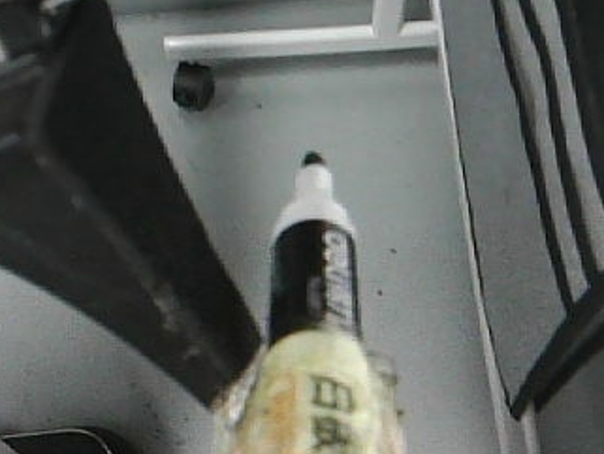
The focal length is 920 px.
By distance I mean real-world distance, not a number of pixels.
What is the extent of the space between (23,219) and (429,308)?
1.032 meters

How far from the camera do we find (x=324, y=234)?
0.484ft

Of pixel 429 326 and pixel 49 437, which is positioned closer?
pixel 49 437

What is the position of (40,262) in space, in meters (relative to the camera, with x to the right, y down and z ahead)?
(-0.032, 0.004, 0.113)

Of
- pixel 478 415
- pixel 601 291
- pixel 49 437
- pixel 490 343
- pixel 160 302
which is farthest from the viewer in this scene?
pixel 478 415

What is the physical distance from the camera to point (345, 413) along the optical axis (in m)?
0.115

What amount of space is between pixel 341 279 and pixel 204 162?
1.103 m

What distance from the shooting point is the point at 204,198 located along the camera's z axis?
1.205m

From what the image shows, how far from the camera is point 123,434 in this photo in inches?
41.57

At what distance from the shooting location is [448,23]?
699 mm

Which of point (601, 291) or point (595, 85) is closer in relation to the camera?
point (595, 85)

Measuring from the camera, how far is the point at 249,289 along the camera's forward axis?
1146 millimetres

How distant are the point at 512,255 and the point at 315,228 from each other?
1.410 ft

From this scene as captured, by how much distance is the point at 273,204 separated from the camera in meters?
1.199

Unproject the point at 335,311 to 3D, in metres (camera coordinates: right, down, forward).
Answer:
(0.005, 0.012, 0.133)

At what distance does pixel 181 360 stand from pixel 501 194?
47.6cm

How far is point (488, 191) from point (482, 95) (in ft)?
0.208

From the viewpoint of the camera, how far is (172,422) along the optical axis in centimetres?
106.4

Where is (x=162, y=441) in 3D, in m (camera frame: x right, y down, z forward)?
(-0.161, 0.248, 1.053)

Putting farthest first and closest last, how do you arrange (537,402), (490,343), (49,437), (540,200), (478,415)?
(478,415) → (49,437) → (490,343) → (537,402) → (540,200)

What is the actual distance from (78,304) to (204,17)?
1.254 m

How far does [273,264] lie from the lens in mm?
146
